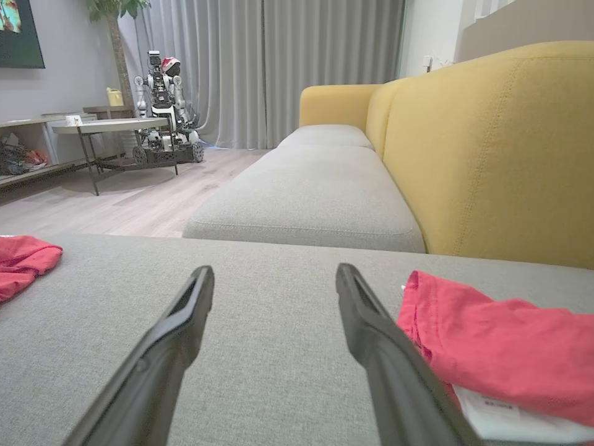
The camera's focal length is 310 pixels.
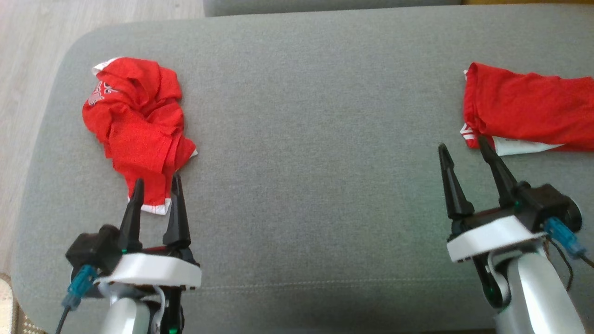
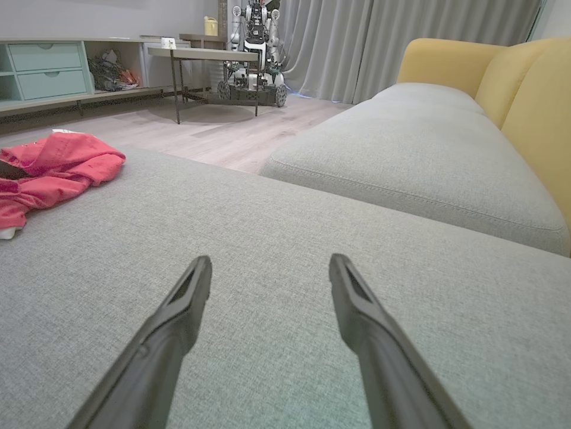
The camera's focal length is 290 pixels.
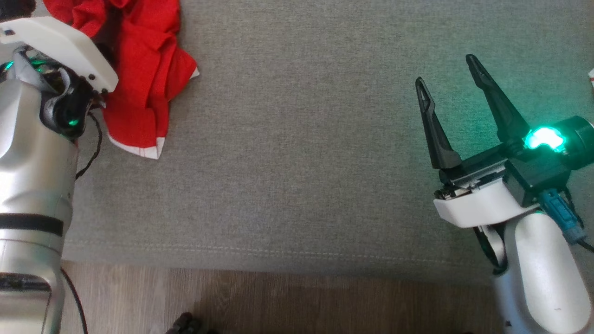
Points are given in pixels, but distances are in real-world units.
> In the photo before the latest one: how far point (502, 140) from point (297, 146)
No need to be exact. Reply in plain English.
It's about 2 ft.
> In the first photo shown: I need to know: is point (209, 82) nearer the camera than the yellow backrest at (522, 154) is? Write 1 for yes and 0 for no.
0
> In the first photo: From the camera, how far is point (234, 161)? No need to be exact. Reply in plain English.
I'd estimate 10 ft.
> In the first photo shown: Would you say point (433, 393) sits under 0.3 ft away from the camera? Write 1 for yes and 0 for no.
1
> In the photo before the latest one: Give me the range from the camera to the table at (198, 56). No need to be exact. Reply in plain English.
The camera is 7 ft from the table at (198, 56).
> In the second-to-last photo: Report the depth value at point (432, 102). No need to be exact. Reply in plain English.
The depth is 4 ft.
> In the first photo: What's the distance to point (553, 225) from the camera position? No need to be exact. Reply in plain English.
Point (553, 225) sits about 2 ft away.
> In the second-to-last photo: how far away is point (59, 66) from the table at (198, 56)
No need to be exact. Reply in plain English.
Close to 3 ft.
